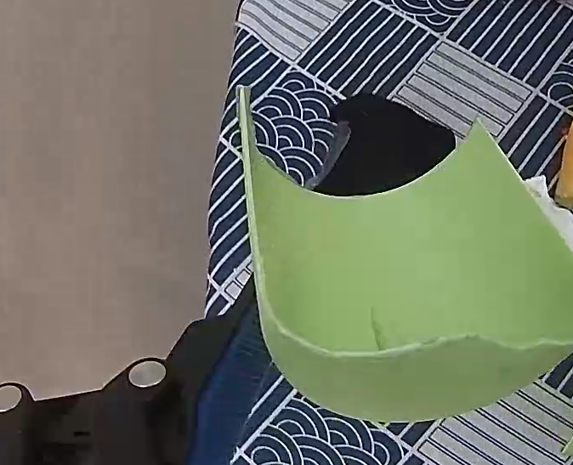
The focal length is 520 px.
* **farther object (the spot at [175, 5] | the spot at [388, 371]):** the spot at [175, 5]
* **closest between the spot at [57, 232] and the spot at [9, 348]:** the spot at [9, 348]
* **depth at the spot at [28, 35]:** 41 cm
* **distance the spot at [315, 412] to the spot at [28, 35]:** 39 cm
